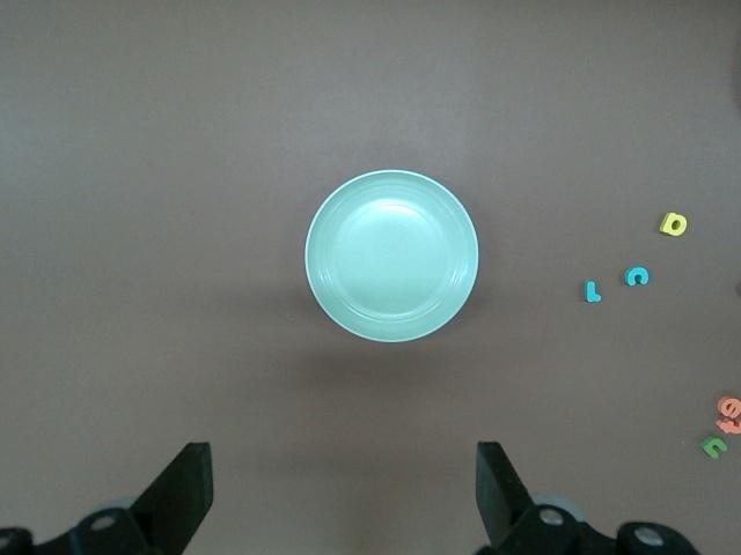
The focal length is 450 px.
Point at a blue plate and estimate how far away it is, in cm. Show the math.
Pixel: (391, 245)
Edge pixels: (306, 256), (477, 256)
Span in pixels = 477 - 306 = 171 px
Physical span ≈ 19.6 cm
Depth = focal length × physical span / span in pixels = 450 × 19.6 / 171 = 51.6 cm
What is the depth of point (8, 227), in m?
0.54
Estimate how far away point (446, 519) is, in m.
0.59
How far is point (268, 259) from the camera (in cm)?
53.9
